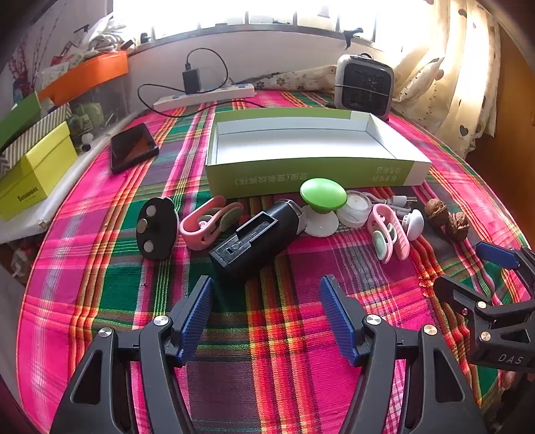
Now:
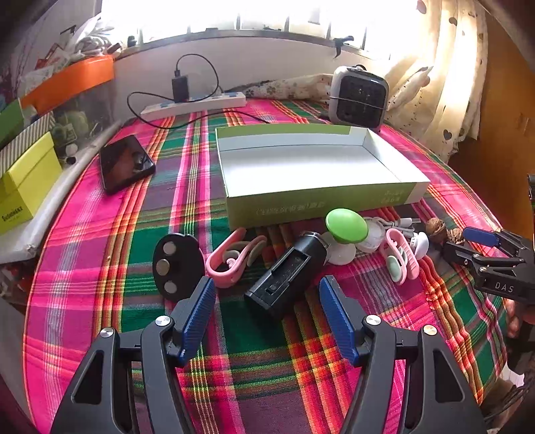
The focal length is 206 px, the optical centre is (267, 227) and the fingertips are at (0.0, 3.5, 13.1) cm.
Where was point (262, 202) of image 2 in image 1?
[242, 171]
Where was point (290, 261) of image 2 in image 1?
[258, 225]
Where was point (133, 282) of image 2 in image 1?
[121, 244]
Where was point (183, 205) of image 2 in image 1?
[177, 180]
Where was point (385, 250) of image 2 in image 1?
[372, 226]
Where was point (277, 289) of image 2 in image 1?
[238, 249]
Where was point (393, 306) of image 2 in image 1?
[375, 286]
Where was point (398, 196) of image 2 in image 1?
[394, 175]
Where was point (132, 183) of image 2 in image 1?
[137, 164]
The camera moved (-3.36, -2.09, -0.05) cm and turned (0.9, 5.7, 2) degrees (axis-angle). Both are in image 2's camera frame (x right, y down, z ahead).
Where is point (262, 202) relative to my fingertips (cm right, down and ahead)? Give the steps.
Match in image 1: (242, 171)
Lens distortion: small
Corrected for the turn = (242, 171) rotated by (-0.9, -5.7, -2) degrees = (219, 175)
Shift in x = 219 - 262 = -43 px
Pixels from centre = 219 - 267 = -48 px
Depth = (focal length · move right - pixels from centre · move ahead) / shift = (206 · (-3.36) - (-48) · (-0.05)) / (-43) = (-692.16 - 2.4) / (-43) = -694.56 / (-43) = 16.2 cm
Right of the camera = (x - centre x) · depth / focal length = (262 - 267) · 16.2 / 206 = -0.4 cm
Down from the camera = (y - centre y) · depth / focal length = (202 - 227) · 16.2 / 206 = -2.0 cm
From the fingertips = (right, down, depth) - fingertips = (-0.4, -2.0, 16.2) - (0.0, 3.5, 13.1) = (-0.4, -5.5, 3.1) cm
Would closing now pinch that exact spot? no
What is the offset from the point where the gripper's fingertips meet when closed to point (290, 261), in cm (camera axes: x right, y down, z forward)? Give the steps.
Match in image 1: (258, 225)
Lens distortion: small
Corrected for the turn = (258, 225) rotated by (-0.9, -5.7, -2) degrees = (237, 229)
Shift in x = 237 - 290 = -53 px
Pixels from centre = 237 - 267 = -30 px
Depth = (focal length · move right - pixels from centre · move ahead) / shift = (206 · (-3.36) - (-30) · (-0.05)) / (-53) = (-692.16 - 1.5) / (-53) = -693.66 / (-53) = 13.1 cm
Right of the camera = (x - centre x) · depth / focal length = (290 - 267) · 13.1 / 206 = 1.5 cm
Down from the camera = (y - centre y) · depth / focal length = (261 - 227) · 13.1 / 206 = 2.2 cm
From the fingertips = (right, down, depth) - fingertips = (1.5, 2.2, 13.1) - (0.0, 3.5, 13.1) = (1.5, -1.3, 0.0) cm
Would closing now pinch that exact spot? maybe
